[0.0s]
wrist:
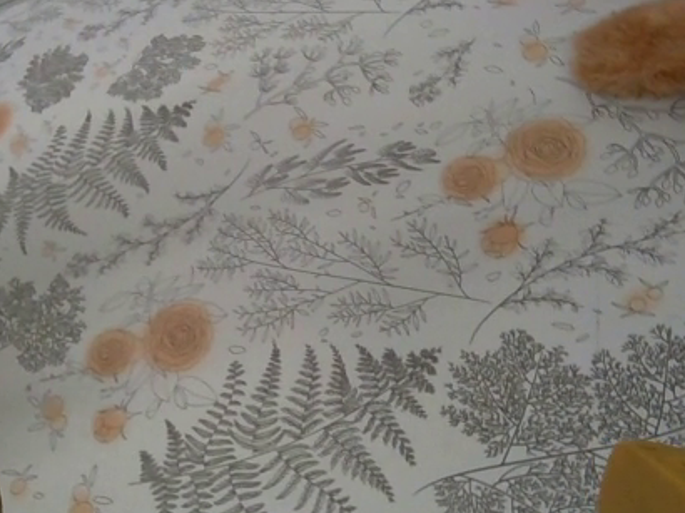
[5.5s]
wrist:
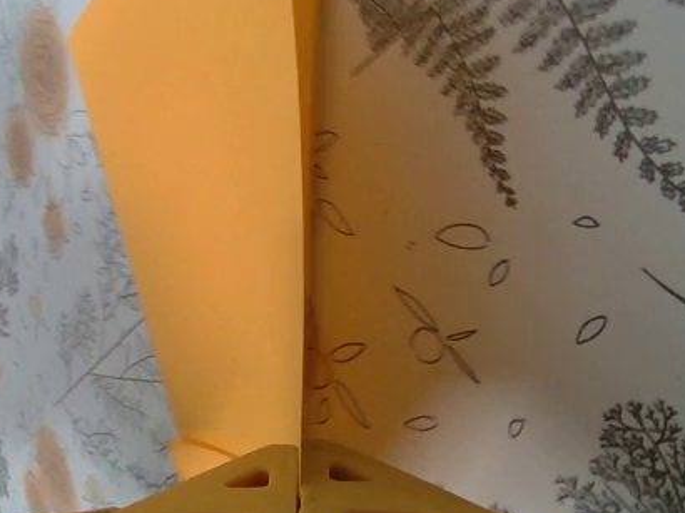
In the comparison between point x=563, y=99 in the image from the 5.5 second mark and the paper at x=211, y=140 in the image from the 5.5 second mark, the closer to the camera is point x=563, y=99 in the image from the 5.5 second mark.
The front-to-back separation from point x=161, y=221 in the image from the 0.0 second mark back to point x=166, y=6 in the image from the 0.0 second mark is 9 centimeters.
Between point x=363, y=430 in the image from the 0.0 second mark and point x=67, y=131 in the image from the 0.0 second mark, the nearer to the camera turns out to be point x=363, y=430 in the image from the 0.0 second mark.
